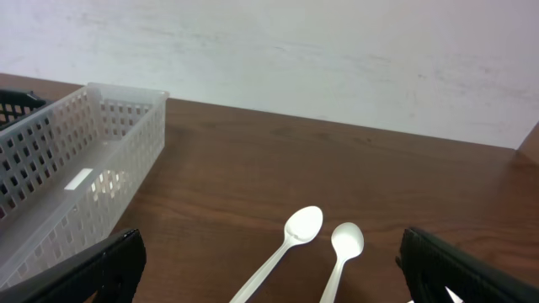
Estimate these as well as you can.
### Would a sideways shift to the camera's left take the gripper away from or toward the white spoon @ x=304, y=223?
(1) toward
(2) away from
(2)

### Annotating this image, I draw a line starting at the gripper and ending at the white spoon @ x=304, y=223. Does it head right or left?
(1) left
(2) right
(2)

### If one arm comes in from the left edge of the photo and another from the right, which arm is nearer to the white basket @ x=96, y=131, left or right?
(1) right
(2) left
(2)

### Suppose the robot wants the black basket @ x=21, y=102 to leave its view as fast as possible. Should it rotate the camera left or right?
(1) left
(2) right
(2)

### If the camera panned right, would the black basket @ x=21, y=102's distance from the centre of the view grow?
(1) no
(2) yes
(2)

